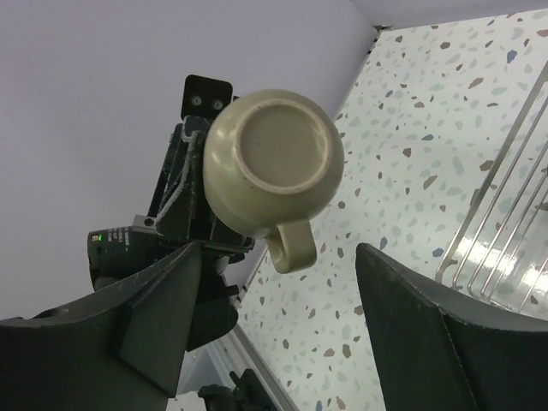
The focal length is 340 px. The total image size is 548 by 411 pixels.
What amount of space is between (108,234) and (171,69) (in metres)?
0.411

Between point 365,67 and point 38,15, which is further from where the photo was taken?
point 365,67

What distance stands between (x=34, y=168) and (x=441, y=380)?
63.4cm

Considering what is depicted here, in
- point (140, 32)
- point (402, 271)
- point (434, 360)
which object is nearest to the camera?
point (434, 360)

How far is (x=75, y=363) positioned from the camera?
0.062 m

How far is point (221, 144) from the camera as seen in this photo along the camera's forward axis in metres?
0.134

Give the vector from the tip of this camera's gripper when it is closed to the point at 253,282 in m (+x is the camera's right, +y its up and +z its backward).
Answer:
(-0.058, -0.142, -0.595)

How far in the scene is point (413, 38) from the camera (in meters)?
0.640

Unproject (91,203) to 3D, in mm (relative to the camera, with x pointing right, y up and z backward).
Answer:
(-333, 13, -587)

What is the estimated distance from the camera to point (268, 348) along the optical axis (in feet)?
2.107

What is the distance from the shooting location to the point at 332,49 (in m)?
0.728

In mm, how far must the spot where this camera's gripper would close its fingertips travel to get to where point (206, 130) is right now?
131

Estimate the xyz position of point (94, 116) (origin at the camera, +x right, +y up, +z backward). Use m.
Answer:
(-0.306, 0.154, -0.548)

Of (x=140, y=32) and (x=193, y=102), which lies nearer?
(x=193, y=102)

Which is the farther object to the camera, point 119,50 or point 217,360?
point 217,360

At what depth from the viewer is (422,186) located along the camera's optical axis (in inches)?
20.32

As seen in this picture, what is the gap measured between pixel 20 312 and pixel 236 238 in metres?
0.596

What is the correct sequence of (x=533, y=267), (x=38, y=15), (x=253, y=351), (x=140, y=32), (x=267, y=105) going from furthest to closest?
(x=253, y=351) → (x=140, y=32) → (x=38, y=15) → (x=533, y=267) → (x=267, y=105)

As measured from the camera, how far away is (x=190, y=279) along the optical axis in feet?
0.440

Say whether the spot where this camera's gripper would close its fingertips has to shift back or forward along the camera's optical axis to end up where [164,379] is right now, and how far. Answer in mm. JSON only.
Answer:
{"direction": "back", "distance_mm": 43}

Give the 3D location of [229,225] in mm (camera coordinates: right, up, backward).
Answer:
(-24, -7, -158)

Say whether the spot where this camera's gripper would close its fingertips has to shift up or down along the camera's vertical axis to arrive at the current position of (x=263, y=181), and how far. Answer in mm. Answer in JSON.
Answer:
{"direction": "up", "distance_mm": 29}

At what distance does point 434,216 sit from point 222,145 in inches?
16.92

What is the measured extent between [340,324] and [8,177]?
0.570 m

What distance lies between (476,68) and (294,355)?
55.5cm

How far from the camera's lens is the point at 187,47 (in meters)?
0.582

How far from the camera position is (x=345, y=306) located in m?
0.546
